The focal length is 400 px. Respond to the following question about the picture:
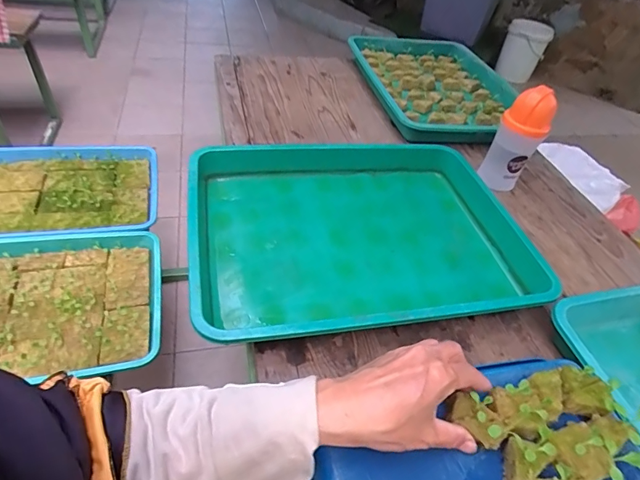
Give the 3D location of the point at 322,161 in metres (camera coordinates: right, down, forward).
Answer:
(0.004, -0.118, 0.611)

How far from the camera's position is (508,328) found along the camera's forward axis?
46.8 cm

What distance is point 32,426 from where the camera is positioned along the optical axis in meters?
0.239

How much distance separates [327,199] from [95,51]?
249.8 cm

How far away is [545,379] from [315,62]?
0.771 m

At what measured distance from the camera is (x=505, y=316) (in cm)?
48.0

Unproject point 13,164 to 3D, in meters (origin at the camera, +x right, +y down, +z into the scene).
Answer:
(-0.730, -0.180, 0.958)

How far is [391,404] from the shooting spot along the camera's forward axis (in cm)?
28.1

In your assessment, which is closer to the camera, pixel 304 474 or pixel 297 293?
pixel 304 474

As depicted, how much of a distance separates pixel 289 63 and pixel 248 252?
551mm

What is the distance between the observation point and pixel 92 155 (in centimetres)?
101.7

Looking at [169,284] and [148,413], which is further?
[169,284]

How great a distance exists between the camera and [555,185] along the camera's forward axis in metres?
0.699

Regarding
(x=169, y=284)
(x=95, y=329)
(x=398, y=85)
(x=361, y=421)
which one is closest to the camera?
(x=361, y=421)

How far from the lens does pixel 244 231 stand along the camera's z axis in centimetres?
52.9

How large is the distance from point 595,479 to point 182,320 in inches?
42.12

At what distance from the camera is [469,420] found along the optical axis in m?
0.318

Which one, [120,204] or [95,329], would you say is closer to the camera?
[95,329]

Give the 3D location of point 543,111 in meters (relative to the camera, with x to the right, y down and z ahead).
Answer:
(0.314, -0.181, 0.566)

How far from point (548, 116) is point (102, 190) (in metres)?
0.912

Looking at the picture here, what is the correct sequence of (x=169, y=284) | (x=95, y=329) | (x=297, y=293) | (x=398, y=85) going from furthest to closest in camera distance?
(x=169, y=284) → (x=398, y=85) → (x=95, y=329) → (x=297, y=293)

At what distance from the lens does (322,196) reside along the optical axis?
23.07 inches

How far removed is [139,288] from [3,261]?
25.6cm
